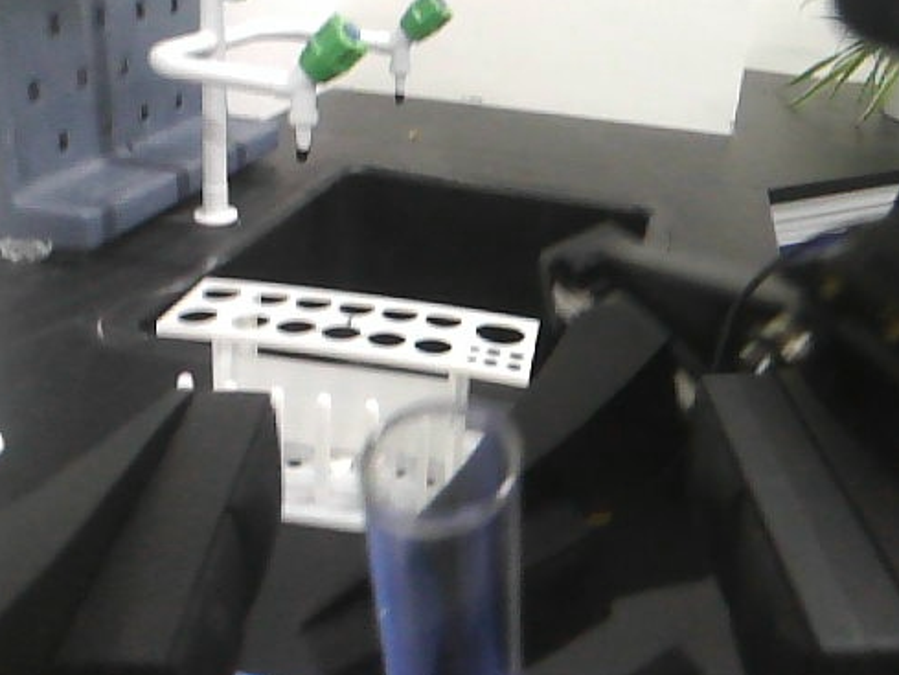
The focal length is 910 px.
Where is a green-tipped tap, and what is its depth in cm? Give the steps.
Location: (318, 52)
Edge pixels: (307, 76), (355, 28)
Size in the image = sqrt((355 - 307)^2 + (76 - 28)^2) = 68 px
Real size: about 5.6 cm
Depth = focal length * real size / size in the image = 910 * 5.6 / 68 = 74.9 cm
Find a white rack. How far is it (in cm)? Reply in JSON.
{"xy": [346, 330], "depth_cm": 54.8}
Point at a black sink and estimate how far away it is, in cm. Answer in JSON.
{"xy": [421, 236], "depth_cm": 116.8}
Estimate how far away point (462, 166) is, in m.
1.209
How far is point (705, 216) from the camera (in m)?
1.100
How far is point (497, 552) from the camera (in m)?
0.129
